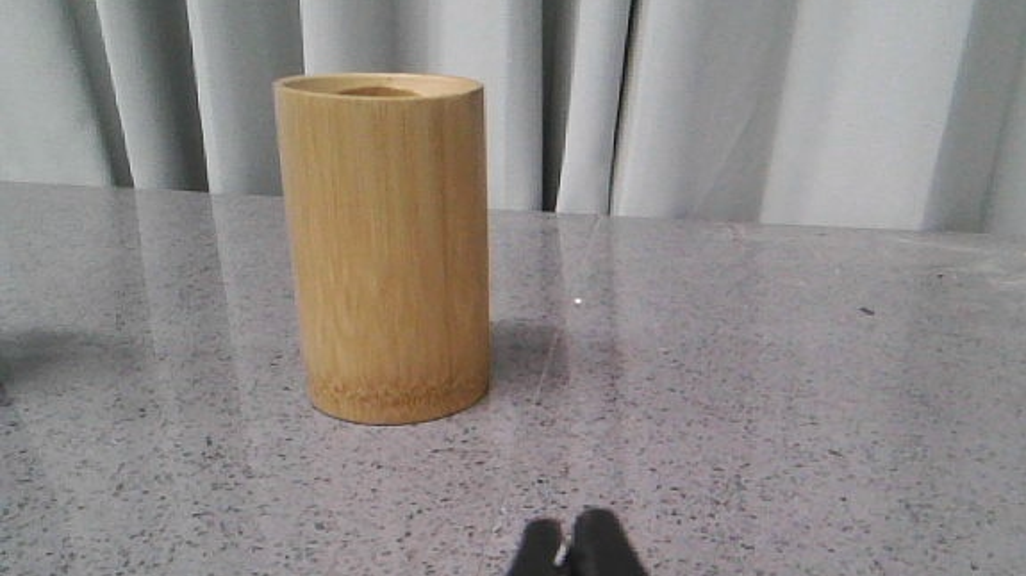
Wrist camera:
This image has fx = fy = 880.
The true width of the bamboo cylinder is 7.6 cm.
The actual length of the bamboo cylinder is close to 14.9 cm.
